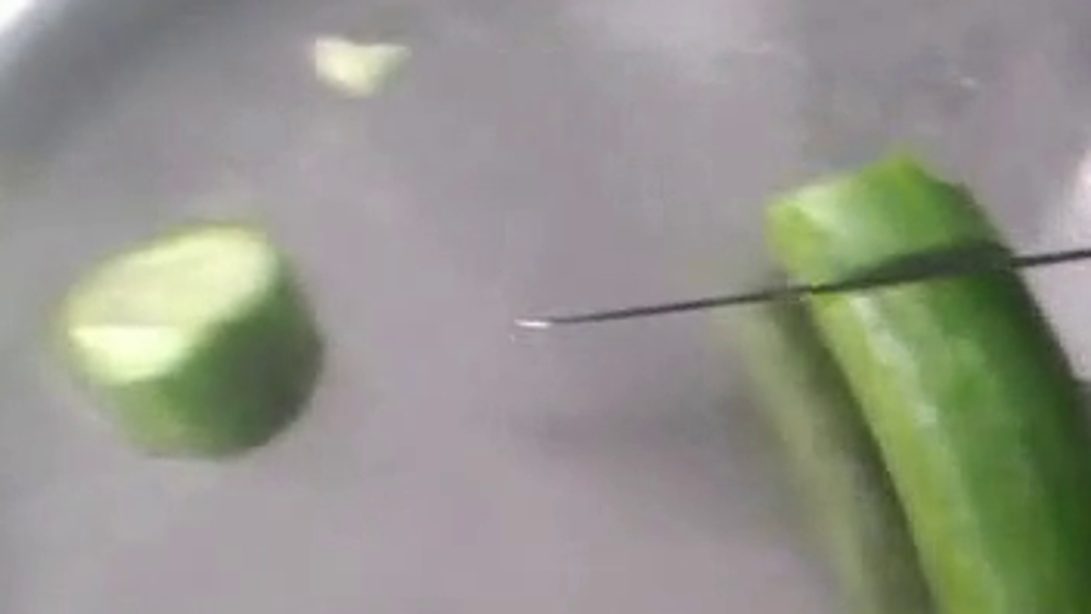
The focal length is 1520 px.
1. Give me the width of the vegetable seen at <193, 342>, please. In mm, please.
26 mm.
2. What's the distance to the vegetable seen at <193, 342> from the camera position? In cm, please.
18.0 cm.
